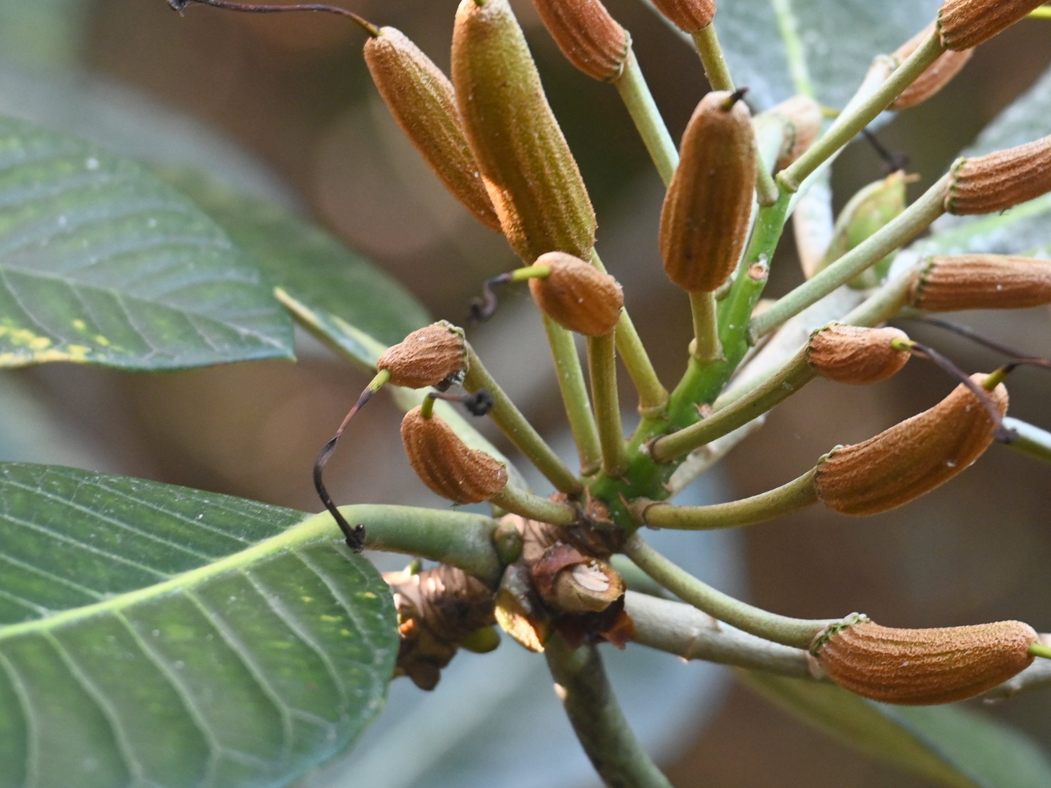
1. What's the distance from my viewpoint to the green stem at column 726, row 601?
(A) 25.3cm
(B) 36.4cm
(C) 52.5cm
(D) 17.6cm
A
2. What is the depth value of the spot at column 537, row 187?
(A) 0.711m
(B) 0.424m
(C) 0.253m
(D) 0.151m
C
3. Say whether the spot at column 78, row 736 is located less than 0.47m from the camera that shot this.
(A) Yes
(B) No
A
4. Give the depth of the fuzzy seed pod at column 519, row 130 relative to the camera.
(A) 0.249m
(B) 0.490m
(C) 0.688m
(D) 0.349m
A
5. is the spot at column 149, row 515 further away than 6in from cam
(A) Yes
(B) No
A
